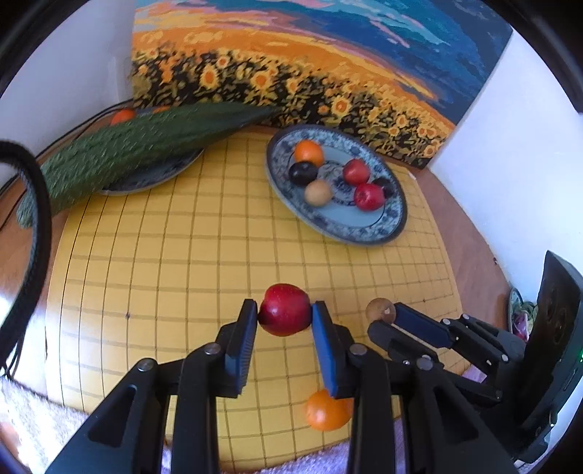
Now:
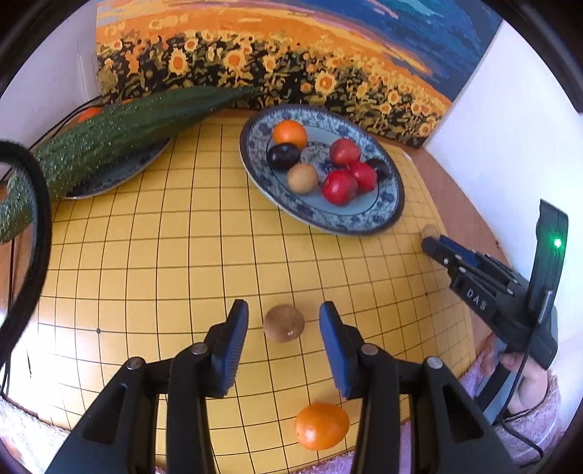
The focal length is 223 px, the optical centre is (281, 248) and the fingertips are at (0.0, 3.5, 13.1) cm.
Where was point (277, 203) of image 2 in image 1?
[296, 213]
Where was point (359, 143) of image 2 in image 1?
[368, 164]
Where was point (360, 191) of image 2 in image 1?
[368, 207]
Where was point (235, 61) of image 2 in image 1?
[261, 81]
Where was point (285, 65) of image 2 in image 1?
[306, 88]
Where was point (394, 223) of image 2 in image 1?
[396, 236]
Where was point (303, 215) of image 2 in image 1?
[318, 225]
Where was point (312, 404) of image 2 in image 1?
[321, 391]
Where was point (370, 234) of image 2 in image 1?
[376, 245]
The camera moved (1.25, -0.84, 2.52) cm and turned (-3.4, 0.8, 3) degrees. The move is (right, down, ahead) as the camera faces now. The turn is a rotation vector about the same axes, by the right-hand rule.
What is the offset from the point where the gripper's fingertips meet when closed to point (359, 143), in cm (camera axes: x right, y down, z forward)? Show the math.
Same point in image 1: (368, 164)
Lens distortion: too large to triangulate
Depth by eye ≈ 24.0 cm
Right of the camera ≈ 9.5 cm
Down from the camera ≈ -12.8 cm
Offset = (right, down, depth) - fingertips = (9.5, -12.8, 24.0) - (0.0, 3.5, 13.1) = (9.5, -16.3, 10.9) cm
Between the fingers? no
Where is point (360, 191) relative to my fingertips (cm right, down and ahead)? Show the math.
Same point in image 1: (368, 207)
Lens distortion: small
Without the rotation = (368, 207) rotated by (3.4, -0.8, -3) degrees = (363, 189)
Shift in x = 363 - 360 = 3 px, too small to triangulate
Depth by eye ≈ 19.1 cm
Right of the camera ≈ 7.2 cm
Down from the camera ≈ -5.2 cm
Offset = (right, down, depth) - fingertips = (7.2, -5.2, 19.1) - (0.0, 3.5, 13.1) = (7.2, -8.7, 6.0) cm
Between the fingers? no
